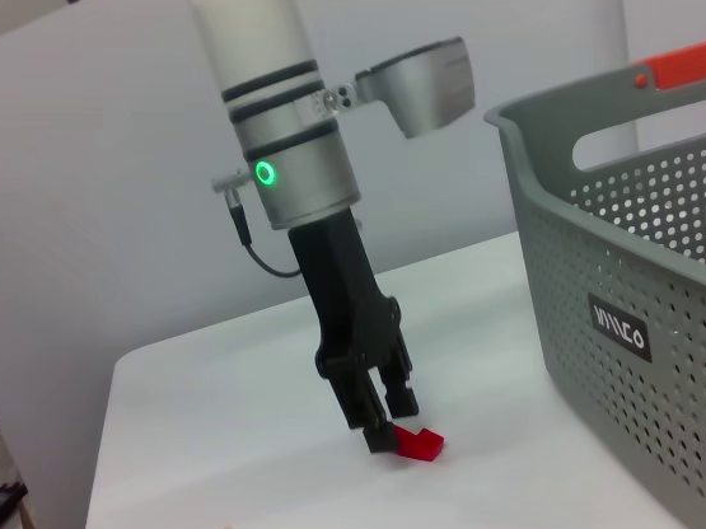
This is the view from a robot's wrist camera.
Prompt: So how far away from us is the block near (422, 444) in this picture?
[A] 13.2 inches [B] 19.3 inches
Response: B

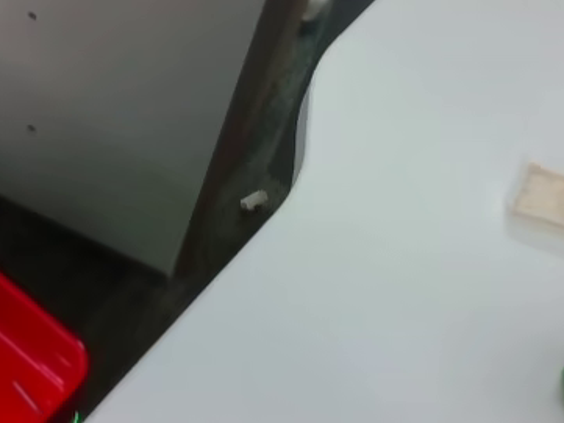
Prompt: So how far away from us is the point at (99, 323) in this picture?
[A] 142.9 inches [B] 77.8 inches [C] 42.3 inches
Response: C

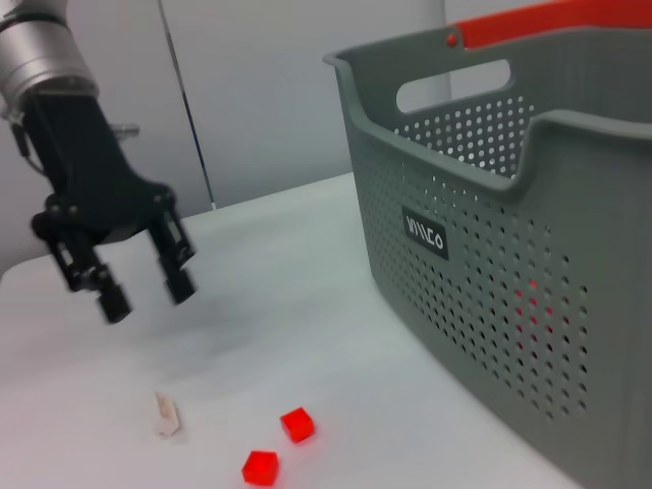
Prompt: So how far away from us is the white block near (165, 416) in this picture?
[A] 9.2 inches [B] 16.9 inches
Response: B

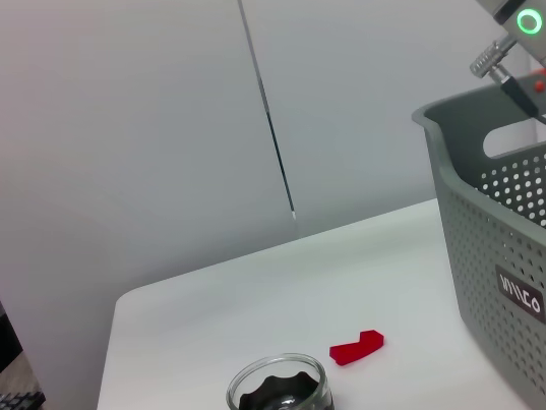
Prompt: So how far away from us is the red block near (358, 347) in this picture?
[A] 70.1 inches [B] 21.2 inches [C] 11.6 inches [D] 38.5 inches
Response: B

